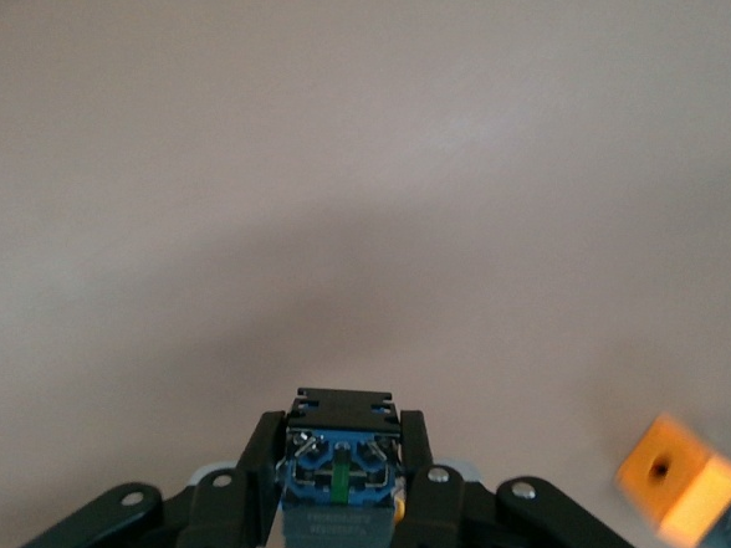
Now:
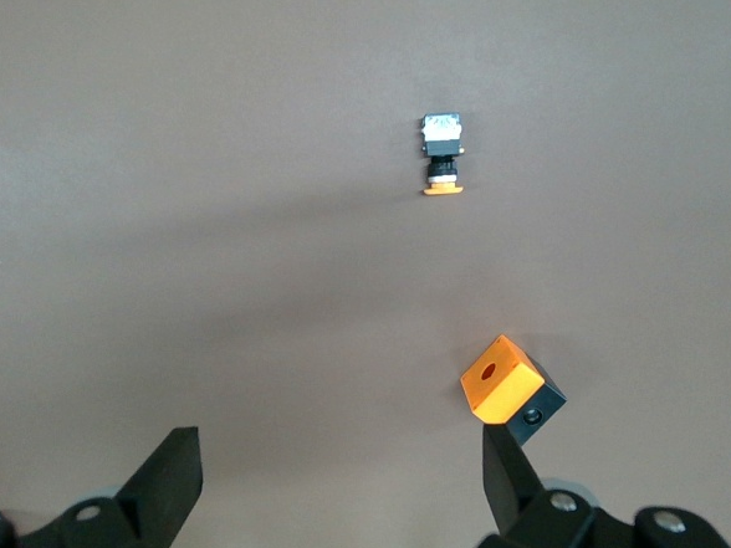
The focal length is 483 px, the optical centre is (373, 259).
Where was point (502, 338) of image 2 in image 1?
[662, 421]
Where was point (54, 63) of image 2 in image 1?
[121, 182]
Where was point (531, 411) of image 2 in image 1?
out of view
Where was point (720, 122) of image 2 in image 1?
out of view
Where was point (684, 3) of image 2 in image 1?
out of view
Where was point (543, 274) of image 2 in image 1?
[701, 341]
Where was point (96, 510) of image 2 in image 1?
on the gripper
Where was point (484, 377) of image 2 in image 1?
[653, 476]
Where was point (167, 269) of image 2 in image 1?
[263, 390]
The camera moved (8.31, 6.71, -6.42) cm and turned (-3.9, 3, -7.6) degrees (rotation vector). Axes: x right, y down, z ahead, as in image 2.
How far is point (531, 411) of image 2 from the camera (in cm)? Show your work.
In image 1: out of view, so can't triangulate
Depth by eye ~ 48.0 cm
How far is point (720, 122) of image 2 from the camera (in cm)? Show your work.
In image 1: out of view, so can't triangulate
Depth by eye ~ 48.7 cm
